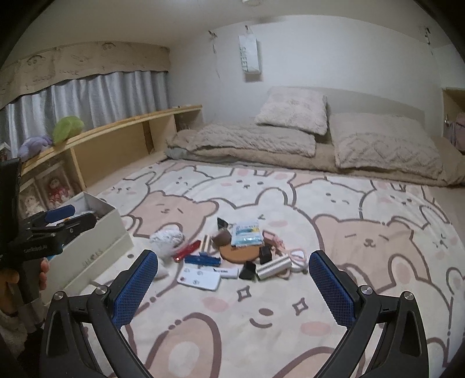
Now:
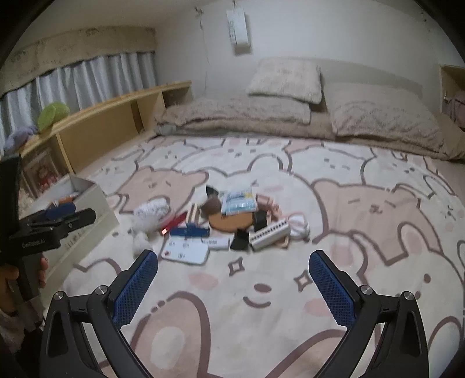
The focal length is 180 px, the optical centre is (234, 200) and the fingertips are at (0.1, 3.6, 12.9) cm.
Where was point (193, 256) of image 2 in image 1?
[206, 283]
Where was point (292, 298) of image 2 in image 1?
[290, 321]
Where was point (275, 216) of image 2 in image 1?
[279, 250]
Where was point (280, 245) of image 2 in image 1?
[282, 276]
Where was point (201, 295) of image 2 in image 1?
[214, 316]
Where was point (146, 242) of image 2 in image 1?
[162, 267]
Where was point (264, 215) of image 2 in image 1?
[269, 249]
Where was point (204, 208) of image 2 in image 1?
[216, 239]
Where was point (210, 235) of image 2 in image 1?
[221, 265]
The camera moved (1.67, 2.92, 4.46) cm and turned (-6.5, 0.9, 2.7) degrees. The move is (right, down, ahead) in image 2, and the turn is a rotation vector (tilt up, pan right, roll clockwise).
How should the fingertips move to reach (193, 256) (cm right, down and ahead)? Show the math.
In image 1: (206, 283)
Lens distortion: small
Corrected for the turn = (206, 283) rotated by (6.5, -0.9, -2.7) degrees = (208, 261)
Parallax in x = 208 - 193 = 15 px
Pixels from centre = 208 - 234 = -26 px
Depth = (focal length · move right - pixels from centre · move ahead) / parallax = (180 · 1.67 - (-26) · 4.46) / 15 = (300.6 - (-115.96)) / 15 = 416.56 / 15 = 27.8 cm
Right of the camera ≈ -6.7 cm
Down from the camera ≈ 9.2 cm
From the fingertips = (right, down, depth) - fingertips = (-6.7, 9.2, 27.8) - (0.1, 3.6, 12.9) = (-6.8, 5.6, 14.9) cm
Between the fingers? no
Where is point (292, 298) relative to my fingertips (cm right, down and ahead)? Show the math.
In image 1: (290, 321)
Lens distortion: too large to triangulate
Depth by eye ≈ 19.8 cm
Right of the camera ≈ 7.4 cm
Down from the camera ≈ 12.7 cm
From the fingertips = (right, down, depth) - fingertips = (7.4, 12.7, 19.8) - (0.1, 3.6, 12.9) = (7.3, 9.1, 6.9) cm
Between the fingers? no
